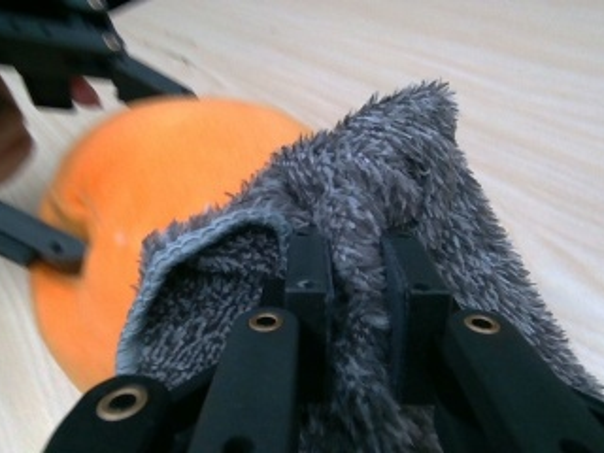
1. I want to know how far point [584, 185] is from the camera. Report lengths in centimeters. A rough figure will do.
21 centimeters
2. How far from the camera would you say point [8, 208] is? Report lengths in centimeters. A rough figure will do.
14 centimeters
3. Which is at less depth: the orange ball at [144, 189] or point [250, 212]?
point [250, 212]
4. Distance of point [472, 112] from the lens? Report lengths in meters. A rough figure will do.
0.26 meters
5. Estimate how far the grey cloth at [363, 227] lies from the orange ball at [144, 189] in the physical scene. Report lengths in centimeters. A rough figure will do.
7 centimeters
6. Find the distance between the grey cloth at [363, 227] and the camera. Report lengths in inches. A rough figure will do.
4 inches
